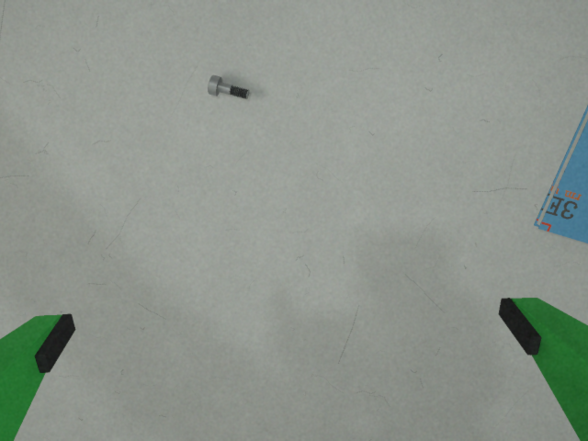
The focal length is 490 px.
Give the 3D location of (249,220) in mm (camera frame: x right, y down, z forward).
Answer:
(-38, 0, 413)

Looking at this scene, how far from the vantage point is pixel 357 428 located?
1.496 ft

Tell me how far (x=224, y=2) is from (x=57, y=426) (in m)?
0.43

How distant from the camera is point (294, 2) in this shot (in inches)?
14.40

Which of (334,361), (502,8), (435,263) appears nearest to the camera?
(502,8)

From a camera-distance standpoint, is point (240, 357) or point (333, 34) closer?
point (333, 34)

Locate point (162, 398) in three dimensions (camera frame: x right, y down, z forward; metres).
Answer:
(-0.127, 0.172, 0.466)

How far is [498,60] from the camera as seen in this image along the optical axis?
14.36 inches

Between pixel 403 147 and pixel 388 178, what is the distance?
0.03 metres

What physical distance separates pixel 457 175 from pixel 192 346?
0.28m

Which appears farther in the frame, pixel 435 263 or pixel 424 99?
pixel 435 263

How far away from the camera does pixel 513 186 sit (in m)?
0.39

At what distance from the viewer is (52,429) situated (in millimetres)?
487

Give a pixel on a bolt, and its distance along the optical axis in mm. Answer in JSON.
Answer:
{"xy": [225, 88], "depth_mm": 375}

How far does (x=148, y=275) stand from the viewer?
0.43 meters

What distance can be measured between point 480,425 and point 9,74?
511mm

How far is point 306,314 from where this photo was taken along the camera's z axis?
1.413 ft

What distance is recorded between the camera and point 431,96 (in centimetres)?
37.5
